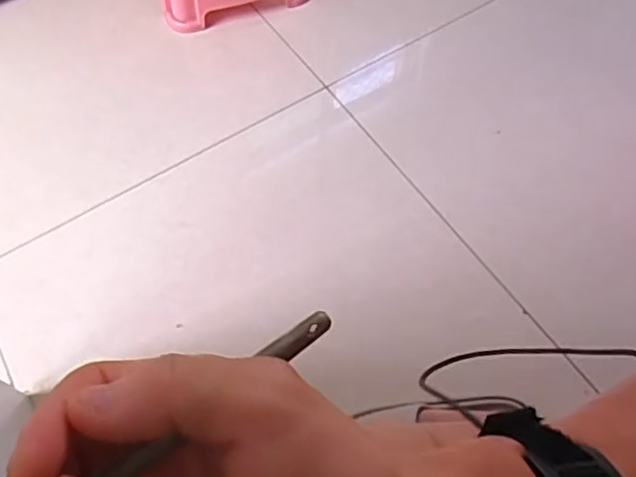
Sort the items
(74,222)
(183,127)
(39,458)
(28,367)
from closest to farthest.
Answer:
(39,458)
(28,367)
(74,222)
(183,127)

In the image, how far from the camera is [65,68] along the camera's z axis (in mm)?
987

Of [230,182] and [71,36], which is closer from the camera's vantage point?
[230,182]

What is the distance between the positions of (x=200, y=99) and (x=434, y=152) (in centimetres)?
38.3

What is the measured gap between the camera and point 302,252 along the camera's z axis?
2.814ft

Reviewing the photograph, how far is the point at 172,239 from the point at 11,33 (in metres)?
0.509

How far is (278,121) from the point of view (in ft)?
3.131

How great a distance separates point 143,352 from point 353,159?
0.402 meters

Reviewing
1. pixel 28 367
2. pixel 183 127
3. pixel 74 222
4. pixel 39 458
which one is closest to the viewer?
pixel 39 458

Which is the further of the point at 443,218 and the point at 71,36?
the point at 71,36

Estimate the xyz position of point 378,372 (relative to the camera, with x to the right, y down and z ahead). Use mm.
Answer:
(72, 160, 776)

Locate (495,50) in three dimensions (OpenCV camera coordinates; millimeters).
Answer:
(290, -309, 1006)

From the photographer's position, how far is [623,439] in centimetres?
25.8

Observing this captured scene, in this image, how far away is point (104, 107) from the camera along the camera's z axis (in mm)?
960

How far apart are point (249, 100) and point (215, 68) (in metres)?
0.081

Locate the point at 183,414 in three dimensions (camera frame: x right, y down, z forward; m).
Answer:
(-0.039, 0.050, 0.179)

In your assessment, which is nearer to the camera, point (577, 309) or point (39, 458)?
point (39, 458)

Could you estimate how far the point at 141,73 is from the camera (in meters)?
0.981

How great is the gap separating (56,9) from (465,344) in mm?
862

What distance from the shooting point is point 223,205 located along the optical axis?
35.05 inches

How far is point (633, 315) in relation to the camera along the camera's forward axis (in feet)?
2.736

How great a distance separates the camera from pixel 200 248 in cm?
85.6

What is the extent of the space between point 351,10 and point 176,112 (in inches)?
13.84
